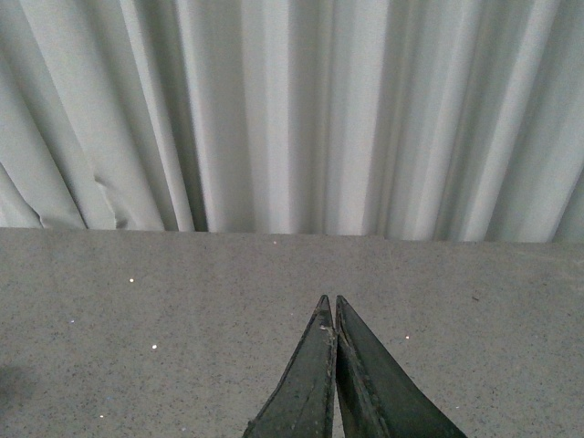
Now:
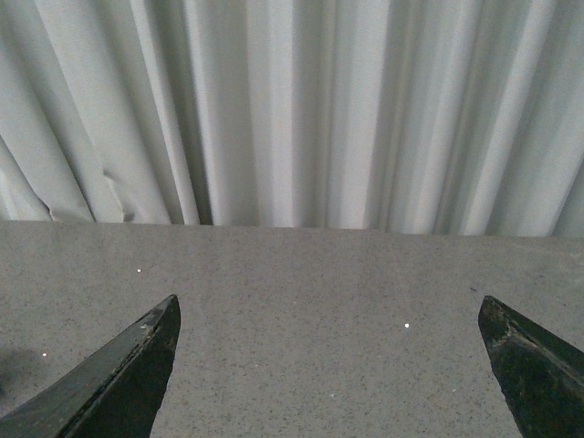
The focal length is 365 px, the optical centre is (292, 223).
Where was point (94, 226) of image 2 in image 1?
[86, 234]
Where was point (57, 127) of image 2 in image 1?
[46, 132]
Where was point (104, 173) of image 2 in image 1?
[95, 179]
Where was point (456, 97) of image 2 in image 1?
[457, 100]
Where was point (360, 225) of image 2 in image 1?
[359, 231]
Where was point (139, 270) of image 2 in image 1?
[131, 280]
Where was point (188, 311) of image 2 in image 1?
[181, 324]
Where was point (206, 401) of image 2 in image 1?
[200, 420]
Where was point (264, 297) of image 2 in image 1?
[260, 307]
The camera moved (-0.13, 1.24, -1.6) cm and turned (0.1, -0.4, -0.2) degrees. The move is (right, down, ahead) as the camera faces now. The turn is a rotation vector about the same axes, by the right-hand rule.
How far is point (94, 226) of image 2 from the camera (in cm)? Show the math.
Match in image 1: (86, 234)
Lens distortion: small
With the camera's turn undone = (86, 234) rotated by (-0.1, 0.4, 0.2) degrees = (89, 234)
Disparity in y = 234 - 226 = 8 px, too small to triangulate
Depth by eye: about 69.0 cm
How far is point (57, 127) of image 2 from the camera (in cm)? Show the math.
Match in image 1: (46, 132)
Lens distortion: small
With the camera's turn undone = (46, 132) rotated by (-0.1, 0.4, 0.2) degrees = (50, 132)
Disparity in x = 50 - 57 = -7 px, too small to triangulate
Depth by eye: about 63.0 cm
